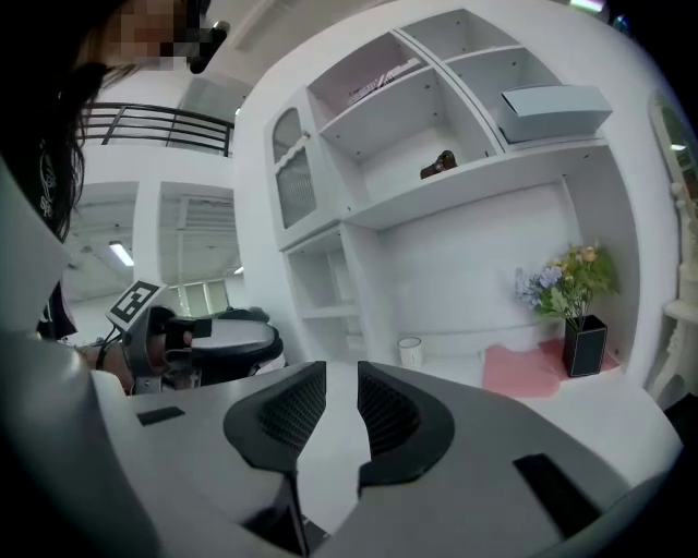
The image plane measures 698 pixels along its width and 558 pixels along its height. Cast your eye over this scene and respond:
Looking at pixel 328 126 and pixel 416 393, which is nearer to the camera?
pixel 416 393

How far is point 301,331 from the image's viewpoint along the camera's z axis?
0.615 m

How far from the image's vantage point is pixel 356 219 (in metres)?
0.454

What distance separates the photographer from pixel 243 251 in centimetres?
144.9

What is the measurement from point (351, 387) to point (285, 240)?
1.859ft

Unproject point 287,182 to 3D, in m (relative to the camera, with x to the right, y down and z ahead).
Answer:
(-0.223, -0.356, 0.538)

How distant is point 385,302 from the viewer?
1.875ft

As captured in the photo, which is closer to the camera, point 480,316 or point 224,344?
point 224,344

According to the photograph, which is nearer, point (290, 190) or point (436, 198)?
point (436, 198)

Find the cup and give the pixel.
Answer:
[411, 351]

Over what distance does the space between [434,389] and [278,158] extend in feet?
2.597

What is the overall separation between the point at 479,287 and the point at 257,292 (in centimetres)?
153.0

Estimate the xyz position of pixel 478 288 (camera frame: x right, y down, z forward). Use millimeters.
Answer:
(433, 32, 464)

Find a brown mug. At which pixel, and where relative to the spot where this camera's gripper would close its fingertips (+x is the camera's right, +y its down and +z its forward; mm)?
(438,166), offset (228, -327, 218)

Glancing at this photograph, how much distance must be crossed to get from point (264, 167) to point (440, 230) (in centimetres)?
135.2

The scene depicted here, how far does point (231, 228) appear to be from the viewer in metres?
2.681

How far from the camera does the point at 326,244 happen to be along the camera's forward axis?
61.2 centimetres

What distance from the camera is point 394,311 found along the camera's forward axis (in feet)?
2.050

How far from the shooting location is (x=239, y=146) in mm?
1392
